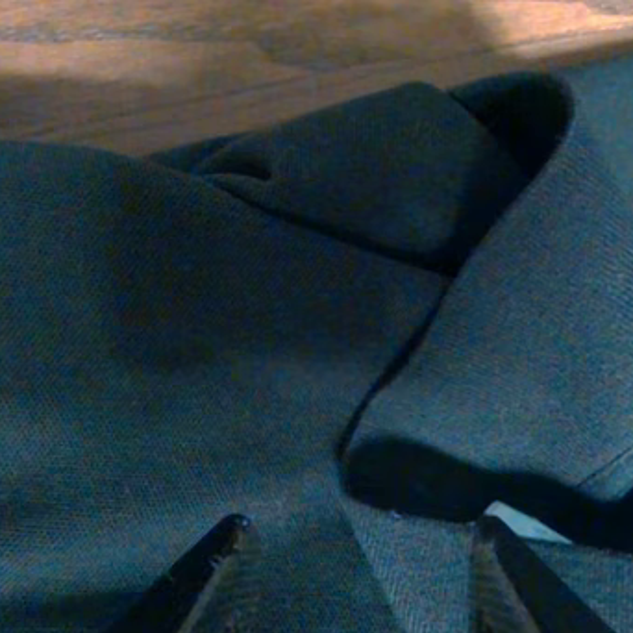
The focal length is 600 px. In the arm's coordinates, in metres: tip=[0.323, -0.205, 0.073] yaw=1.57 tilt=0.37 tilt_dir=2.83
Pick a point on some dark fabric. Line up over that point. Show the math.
Dark fabric: pixel (545, 295)
Where the gripper would land: (329, 460)
Offset right in the picture ≈ 0.042 m
Offset up in the picture ≈ 0.039 m
Picture right, in the arm's axes = (cos(yaw), sin(yaw)) = (cos(1.57), sin(1.57)) = (0.001, 1.000)
Picture up, in the arm's axes = (-sin(yaw), cos(yaw)) = (-1.000, 0.001)
Move = offset right × picture right + offset up × picture up = 0.042 × (0.001, 1.000) + 0.039 × (-1.000, 0.001) = (-0.039, 0.042) m
Target = tip + move = (0.323, -0.205) + (-0.039, 0.042) = (0.284, -0.163) m
Length of the move = √((-0.039)² + 0.042²) = 0.057 m
Lined up before moving (within 0.02 m)? 0.057 ≥ 0.02, so no
